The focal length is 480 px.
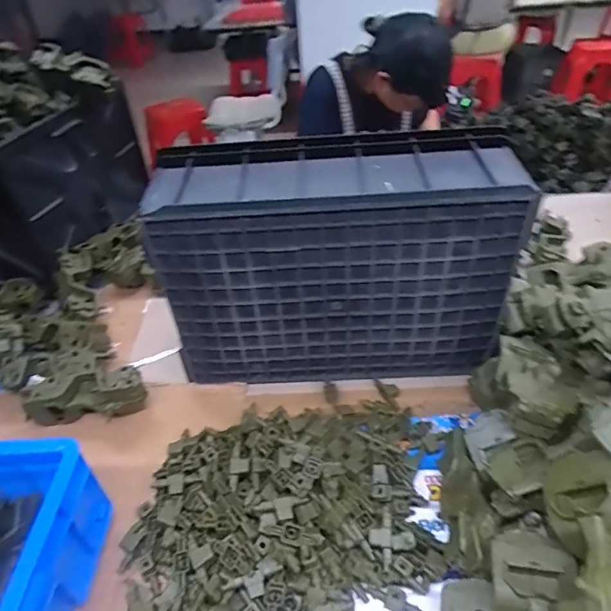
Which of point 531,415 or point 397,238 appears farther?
point 397,238

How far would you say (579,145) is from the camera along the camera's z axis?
96.18 inches

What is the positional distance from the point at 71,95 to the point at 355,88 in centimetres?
67.1

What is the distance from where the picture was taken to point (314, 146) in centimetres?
69.3

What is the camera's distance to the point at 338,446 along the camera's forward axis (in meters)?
0.658

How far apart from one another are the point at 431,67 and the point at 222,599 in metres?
1.140

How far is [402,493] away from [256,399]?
0.280 meters

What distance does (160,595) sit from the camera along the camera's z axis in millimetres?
573

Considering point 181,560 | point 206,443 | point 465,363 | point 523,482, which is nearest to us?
point 523,482

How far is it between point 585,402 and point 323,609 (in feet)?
1.218

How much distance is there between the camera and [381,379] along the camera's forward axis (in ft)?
2.624

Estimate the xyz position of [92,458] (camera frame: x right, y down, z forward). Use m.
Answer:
(-0.318, 0.229, 0.723)

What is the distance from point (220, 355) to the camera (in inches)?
30.18

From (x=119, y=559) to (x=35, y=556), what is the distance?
139mm

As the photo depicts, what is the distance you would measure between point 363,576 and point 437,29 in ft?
3.635

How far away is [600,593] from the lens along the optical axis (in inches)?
14.92

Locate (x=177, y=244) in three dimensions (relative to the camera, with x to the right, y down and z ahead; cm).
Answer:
(-16.8, -8.0, 63.5)

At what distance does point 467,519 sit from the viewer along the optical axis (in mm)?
559

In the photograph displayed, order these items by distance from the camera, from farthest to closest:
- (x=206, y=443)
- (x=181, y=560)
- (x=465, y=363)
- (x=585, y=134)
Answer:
(x=585, y=134)
(x=465, y=363)
(x=206, y=443)
(x=181, y=560)

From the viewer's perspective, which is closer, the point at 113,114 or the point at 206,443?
the point at 206,443

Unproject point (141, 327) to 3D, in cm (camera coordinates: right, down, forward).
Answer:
(-32.7, 4.3, 96.9)

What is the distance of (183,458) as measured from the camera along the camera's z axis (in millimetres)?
699

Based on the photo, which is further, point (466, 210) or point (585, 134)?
point (585, 134)
